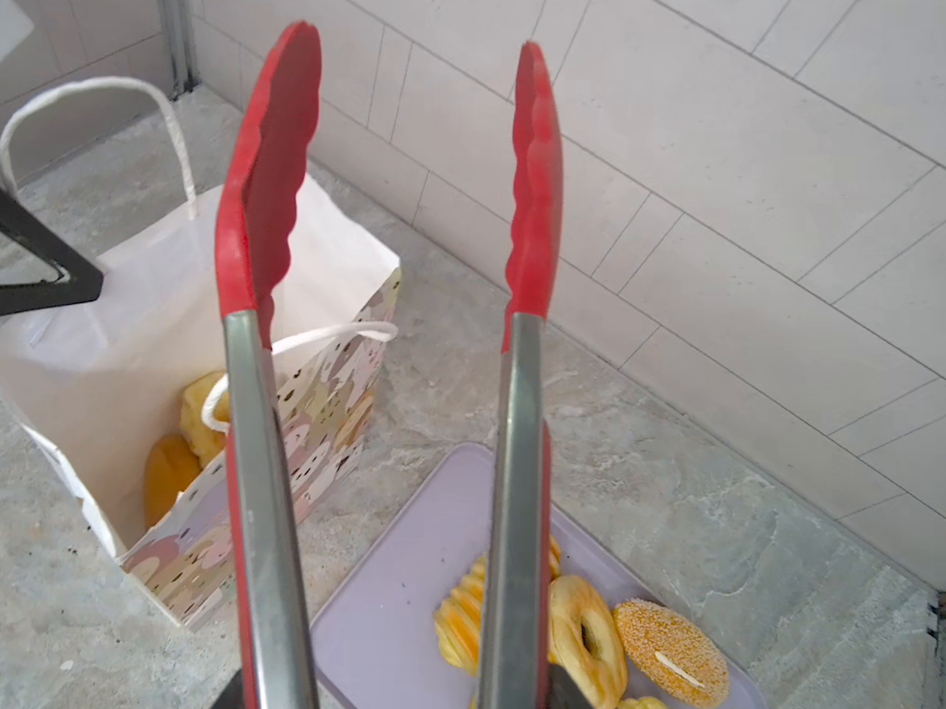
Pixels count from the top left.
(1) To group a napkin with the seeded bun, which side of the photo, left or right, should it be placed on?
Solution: Right
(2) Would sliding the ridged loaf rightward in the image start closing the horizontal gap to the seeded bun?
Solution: Yes
